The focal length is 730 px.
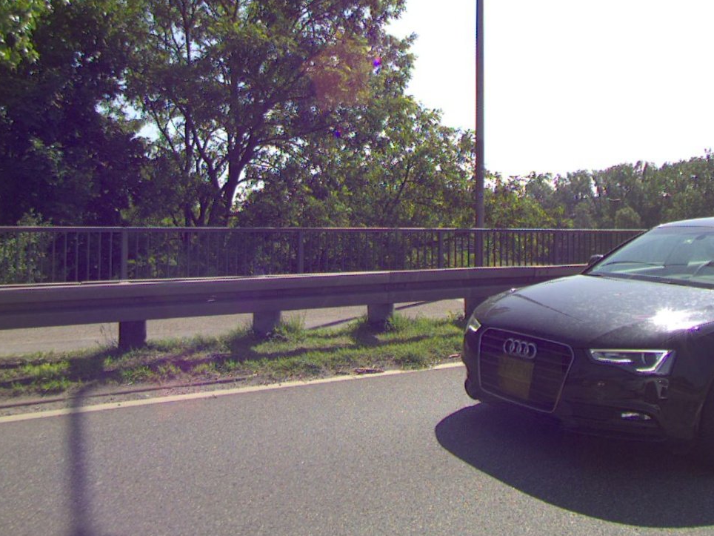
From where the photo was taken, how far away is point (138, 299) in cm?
589

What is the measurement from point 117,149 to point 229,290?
7.63 metres

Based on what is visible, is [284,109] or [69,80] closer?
[69,80]

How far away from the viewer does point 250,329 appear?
681cm

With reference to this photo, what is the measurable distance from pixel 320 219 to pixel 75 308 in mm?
6096

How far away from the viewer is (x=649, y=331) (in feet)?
16.4

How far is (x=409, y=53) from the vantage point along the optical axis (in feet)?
55.3

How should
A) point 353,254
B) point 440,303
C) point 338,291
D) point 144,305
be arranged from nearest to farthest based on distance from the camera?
1. point 144,305
2. point 338,291
3. point 440,303
4. point 353,254

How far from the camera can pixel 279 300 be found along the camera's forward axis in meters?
6.63

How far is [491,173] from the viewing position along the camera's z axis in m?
13.3

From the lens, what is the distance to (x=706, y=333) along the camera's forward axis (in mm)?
4866

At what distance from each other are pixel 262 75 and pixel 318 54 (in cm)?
133

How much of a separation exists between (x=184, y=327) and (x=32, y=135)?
5.18 meters

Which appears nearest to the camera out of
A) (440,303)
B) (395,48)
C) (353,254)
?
(440,303)

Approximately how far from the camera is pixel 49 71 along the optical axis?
1090cm

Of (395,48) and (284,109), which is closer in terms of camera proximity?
(284,109)

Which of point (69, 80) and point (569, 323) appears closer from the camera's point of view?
point (569, 323)

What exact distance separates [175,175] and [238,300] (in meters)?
8.49

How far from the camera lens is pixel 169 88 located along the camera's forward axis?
14236mm

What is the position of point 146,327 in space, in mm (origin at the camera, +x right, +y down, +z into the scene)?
(-2173, 588, 7415)

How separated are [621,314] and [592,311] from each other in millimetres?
306

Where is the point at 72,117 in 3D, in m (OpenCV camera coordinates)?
(-5.08, -2.57, 12.49)

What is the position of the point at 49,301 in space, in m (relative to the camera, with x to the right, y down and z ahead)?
(-2.39, 0.25, 5.51)
